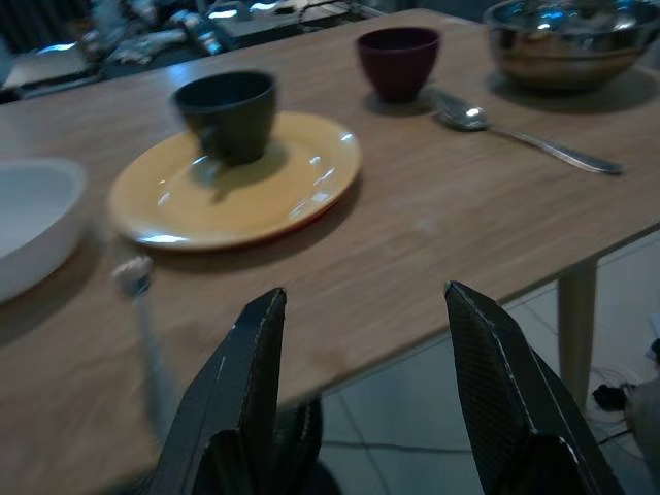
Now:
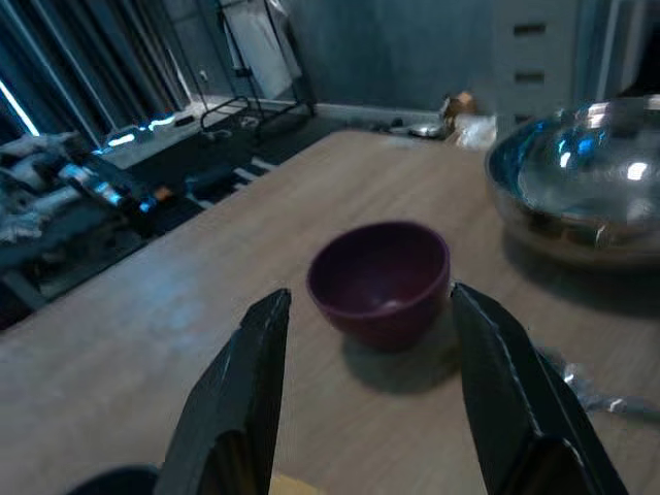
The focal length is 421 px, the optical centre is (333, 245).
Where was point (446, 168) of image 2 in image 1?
[472, 41]
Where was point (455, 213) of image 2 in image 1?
[459, 59]
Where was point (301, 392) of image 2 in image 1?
[324, 109]
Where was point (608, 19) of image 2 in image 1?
out of view
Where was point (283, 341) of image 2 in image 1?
on the gripper
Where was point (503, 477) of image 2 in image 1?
on the gripper
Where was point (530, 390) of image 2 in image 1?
on the gripper
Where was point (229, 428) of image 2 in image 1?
on the gripper
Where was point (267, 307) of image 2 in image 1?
on the gripper
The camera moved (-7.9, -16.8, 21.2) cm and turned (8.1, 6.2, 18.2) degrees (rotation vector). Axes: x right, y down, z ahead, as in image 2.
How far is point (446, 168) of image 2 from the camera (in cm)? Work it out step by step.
Same point in image 1: (472, 41)
Lens distortion: small
Corrected for the turn = (472, 41) rotated by (-8.1, -6.2, -18.2) degrees = (362, 90)
Parallax in x = 362 − 446 = -84 px
Pixels from centre = 362 − 333 = 29 px
Depth = (focal length × move right − pixels from centre × move ahead) ÷ parallax = (421 × (-7.9) − 29 × 21.2) ÷ (-84) = (-3325.9 − 614.8) ÷ (-84) = -3940.7 ÷ (-84) = 46.9 cm
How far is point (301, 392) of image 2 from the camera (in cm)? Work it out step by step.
Same point in image 1: (324, 109)
Lens distortion: small
Corrected for the turn = (324, 109) rotated by (-8.1, -6.2, -18.2) degrees = (248, 186)
Parallax in y = 186 − 392 = -206 px
Pixels from centre = 186 − 245 = -59 px
Depth = (focal length × move down − pixels from centre × move ahead) ÷ parallax = (421 × (-16.8) − (-59) × 21.2) ÷ (-206) = (-7072.8 − (-1250.8)) ÷ (-206) = -5822 ÷ (-206) = 28.3 cm
